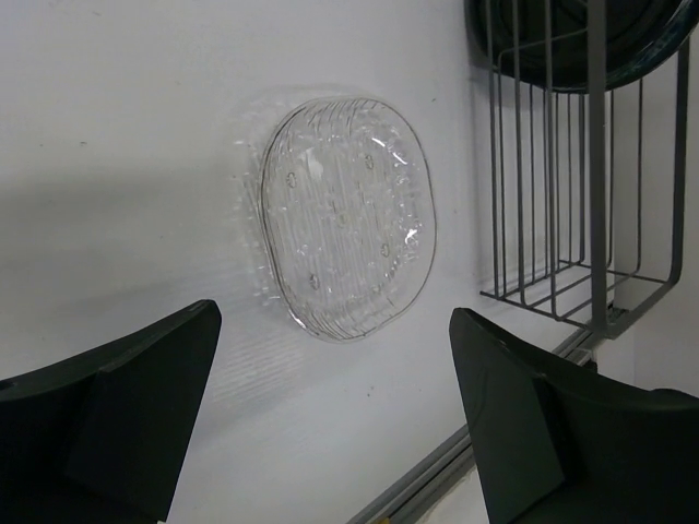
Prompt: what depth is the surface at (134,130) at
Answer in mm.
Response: Roughly 189 mm

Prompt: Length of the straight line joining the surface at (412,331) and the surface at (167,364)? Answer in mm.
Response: Roughly 240 mm

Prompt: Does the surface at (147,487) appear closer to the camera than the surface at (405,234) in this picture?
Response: Yep

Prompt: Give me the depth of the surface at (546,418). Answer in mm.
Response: Roughly 77 mm

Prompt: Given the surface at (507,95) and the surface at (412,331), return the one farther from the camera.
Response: The surface at (507,95)

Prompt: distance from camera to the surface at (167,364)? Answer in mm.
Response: Roughly 112 mm

